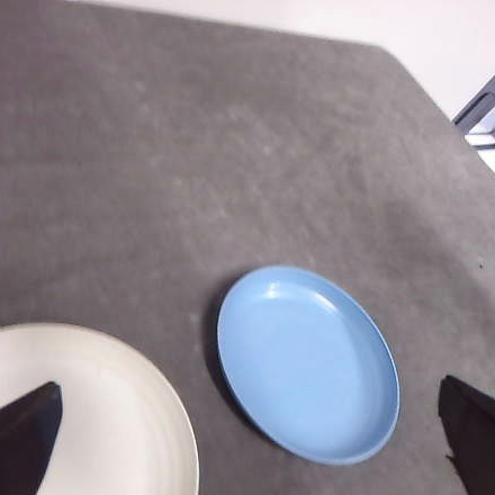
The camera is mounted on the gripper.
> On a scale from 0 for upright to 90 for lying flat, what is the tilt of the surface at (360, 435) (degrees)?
63 degrees
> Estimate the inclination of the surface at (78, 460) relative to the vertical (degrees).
88 degrees
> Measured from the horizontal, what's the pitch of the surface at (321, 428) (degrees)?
7 degrees
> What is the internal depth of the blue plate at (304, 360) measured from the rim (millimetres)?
18 millimetres
